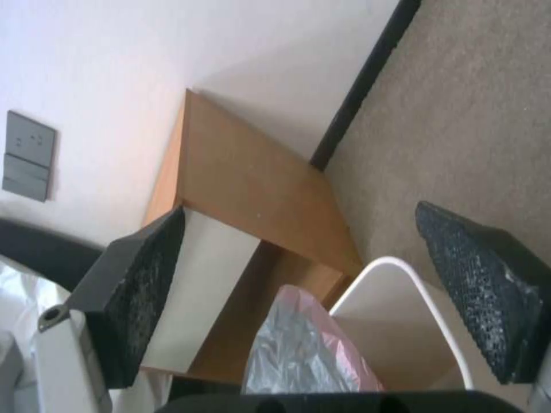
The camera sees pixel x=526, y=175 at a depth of 43.7cm.
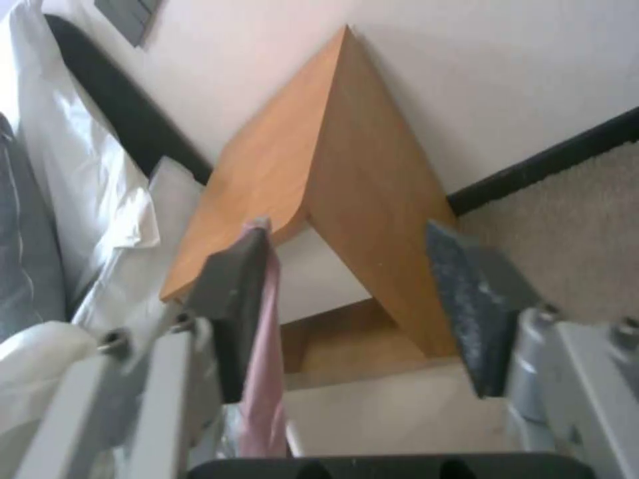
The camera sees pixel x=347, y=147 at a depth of 48.1cm.
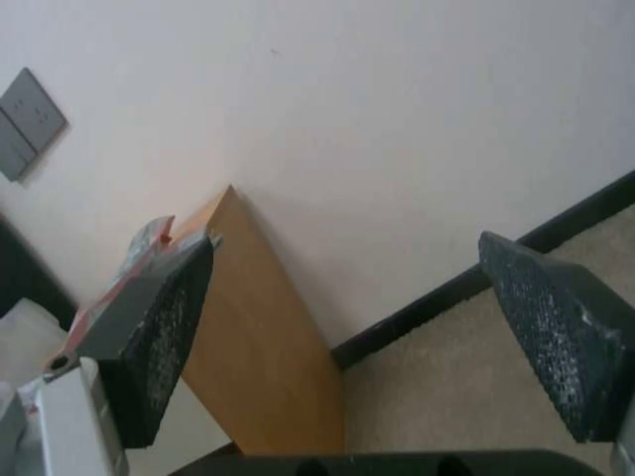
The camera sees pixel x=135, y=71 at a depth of 57.8cm.
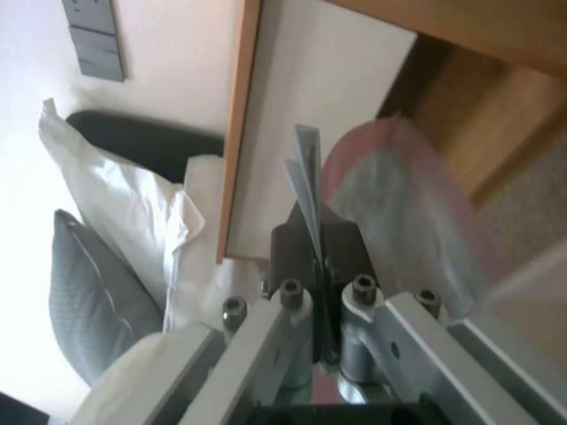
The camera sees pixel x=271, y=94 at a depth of 31.0cm.
